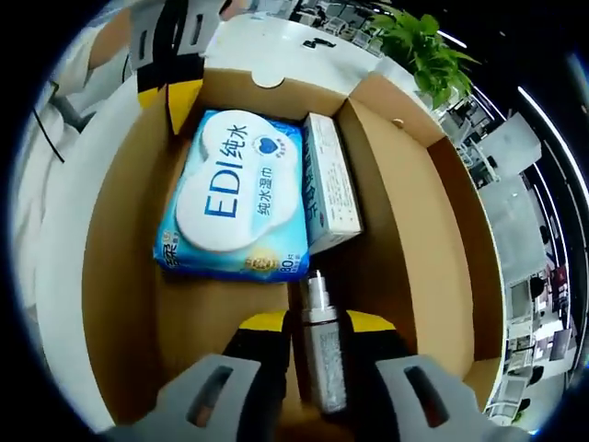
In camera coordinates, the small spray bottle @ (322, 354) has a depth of 0.11 m.
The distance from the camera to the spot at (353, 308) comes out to 0.12 m.
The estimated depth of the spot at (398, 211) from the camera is 0.11 m.
